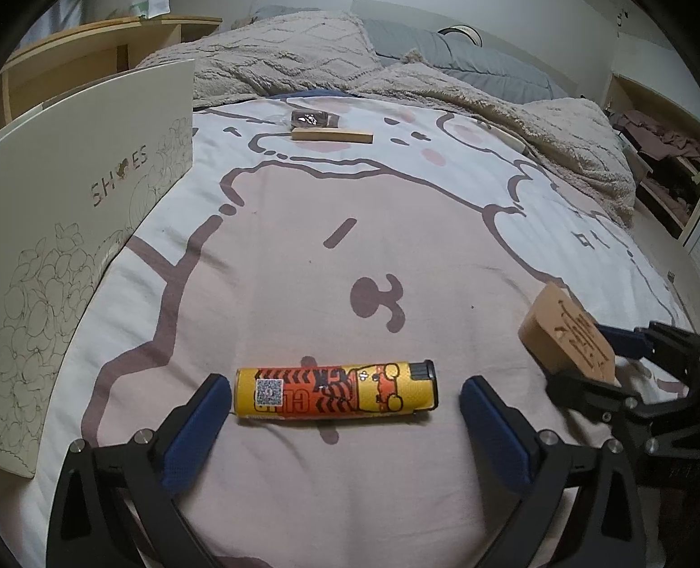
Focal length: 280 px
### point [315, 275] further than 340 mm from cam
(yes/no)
no

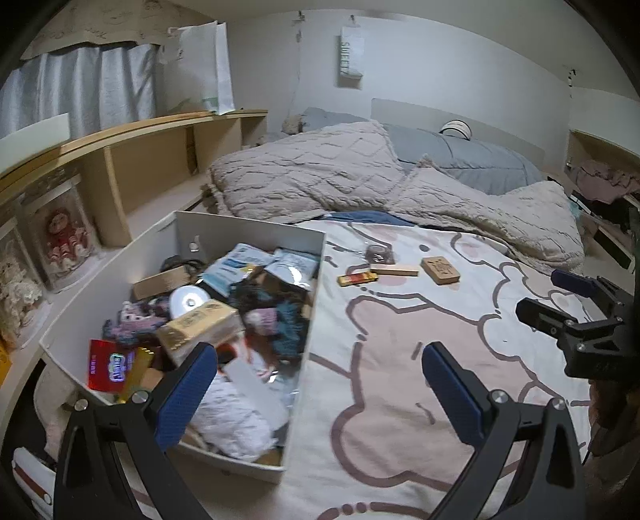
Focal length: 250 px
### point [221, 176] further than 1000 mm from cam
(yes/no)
no

